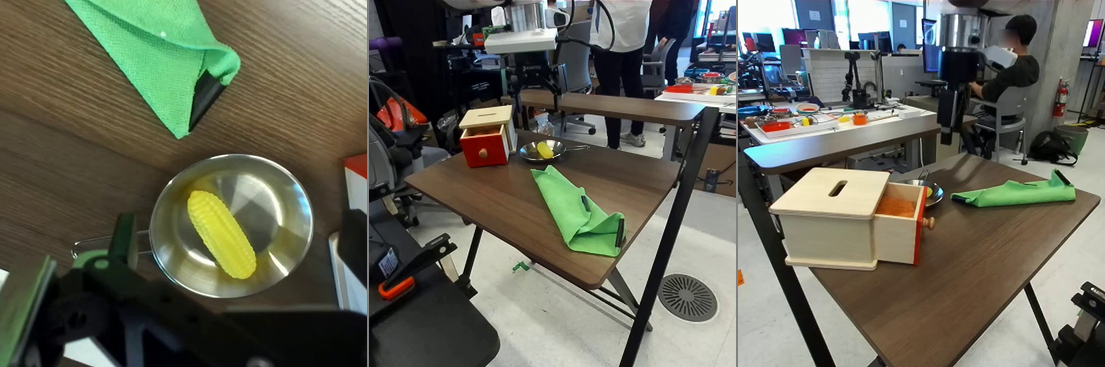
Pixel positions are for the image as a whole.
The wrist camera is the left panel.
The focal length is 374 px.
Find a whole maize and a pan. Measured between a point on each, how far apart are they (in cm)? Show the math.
Whole maize: at (221, 234), depth ≈ 31.6 cm
Pan: at (266, 224), depth ≈ 33.7 cm
Difference in the image plane ≈ 4.3 cm
Depth difference = 33.7 - 31.6 = 2.1 cm
Straight-line distance = √(difference in the image plane² + depth difference²) = √(4.3² + 2.1²) = 4.8 cm
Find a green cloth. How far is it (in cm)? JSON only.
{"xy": [156, 58], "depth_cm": 28.4}
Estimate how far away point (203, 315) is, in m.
0.083
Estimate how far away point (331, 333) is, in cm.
8.4
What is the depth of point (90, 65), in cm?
29.0
